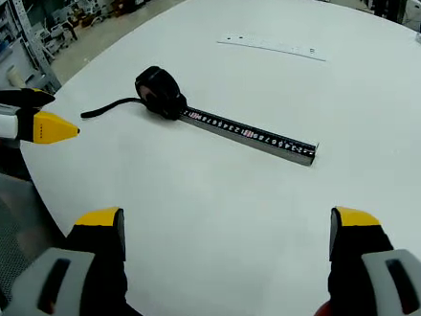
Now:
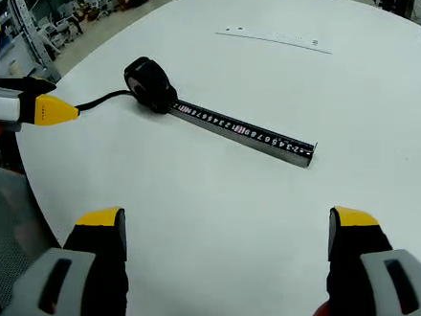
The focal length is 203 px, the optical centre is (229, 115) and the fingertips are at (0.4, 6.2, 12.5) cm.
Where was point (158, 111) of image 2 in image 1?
[168, 117]
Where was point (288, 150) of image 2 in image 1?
[293, 151]
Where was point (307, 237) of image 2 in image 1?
[307, 235]
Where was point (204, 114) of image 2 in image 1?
[214, 120]
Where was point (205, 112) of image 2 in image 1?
[215, 118]
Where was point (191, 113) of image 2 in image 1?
[202, 119]
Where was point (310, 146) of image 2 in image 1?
[312, 147]
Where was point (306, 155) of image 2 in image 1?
[309, 155]
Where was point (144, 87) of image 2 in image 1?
[155, 95]
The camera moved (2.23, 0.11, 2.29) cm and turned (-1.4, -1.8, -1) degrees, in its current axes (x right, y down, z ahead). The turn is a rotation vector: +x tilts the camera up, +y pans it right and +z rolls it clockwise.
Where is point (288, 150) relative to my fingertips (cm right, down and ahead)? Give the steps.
Match in image 1: (293, 151)
Lens distortion: too large to triangulate
Depth by eye: about 24.2 cm
Right of the camera: about 7.3 cm
Down from the camera: about 4.4 cm
Offset = (right, down, depth) - fingertips = (7.3, 4.4, 24.2) - (0.4, 6.2, 12.5) = (6.9, -1.8, 11.7) cm
Between the fingers? no
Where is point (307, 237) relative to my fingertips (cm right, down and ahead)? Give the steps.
Match in image 1: (307, 235)
Lens distortion: too large to triangulate
Depth by eye: about 18.0 cm
Right of the camera: about 8.5 cm
Down from the camera: about 13.2 cm
Offset = (right, down, depth) - fingertips = (8.5, 13.2, 18.0) - (0.4, 6.2, 12.5) = (8.1, 7.0, 5.5) cm
Between the fingers? no
